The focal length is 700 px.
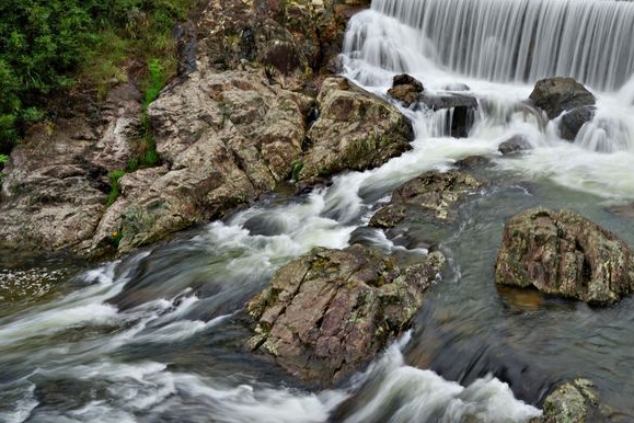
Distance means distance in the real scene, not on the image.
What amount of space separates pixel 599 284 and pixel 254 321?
5.86 meters

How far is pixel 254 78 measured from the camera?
20.4 meters

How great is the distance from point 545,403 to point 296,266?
501 cm

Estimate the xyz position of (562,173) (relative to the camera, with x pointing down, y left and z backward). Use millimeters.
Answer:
(-932, -6083, -16838)

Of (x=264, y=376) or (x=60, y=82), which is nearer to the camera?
(x=264, y=376)

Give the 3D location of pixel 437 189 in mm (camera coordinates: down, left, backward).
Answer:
(-524, -2805, -16020)

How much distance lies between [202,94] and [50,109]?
154 inches

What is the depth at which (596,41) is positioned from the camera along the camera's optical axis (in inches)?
814

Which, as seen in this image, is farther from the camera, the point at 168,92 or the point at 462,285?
the point at 168,92

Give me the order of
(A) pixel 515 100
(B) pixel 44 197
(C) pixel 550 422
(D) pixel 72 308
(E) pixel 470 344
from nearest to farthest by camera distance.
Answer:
(C) pixel 550 422 → (E) pixel 470 344 → (D) pixel 72 308 → (B) pixel 44 197 → (A) pixel 515 100

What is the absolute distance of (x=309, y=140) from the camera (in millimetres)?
19036

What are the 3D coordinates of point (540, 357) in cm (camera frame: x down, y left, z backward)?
(213, -326, -1007)

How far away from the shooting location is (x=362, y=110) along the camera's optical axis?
19.1 metres

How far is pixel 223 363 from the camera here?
11266 millimetres

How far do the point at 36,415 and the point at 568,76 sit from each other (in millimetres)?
17510

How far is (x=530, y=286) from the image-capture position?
11.9m

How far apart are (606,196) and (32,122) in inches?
563

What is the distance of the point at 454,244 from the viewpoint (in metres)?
13.8

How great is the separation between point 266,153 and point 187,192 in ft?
8.44

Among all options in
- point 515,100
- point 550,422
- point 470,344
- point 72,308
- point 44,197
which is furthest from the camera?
point 515,100

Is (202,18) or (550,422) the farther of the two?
(202,18)

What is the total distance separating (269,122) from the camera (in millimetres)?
18932

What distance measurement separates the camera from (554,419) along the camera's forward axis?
8.66m
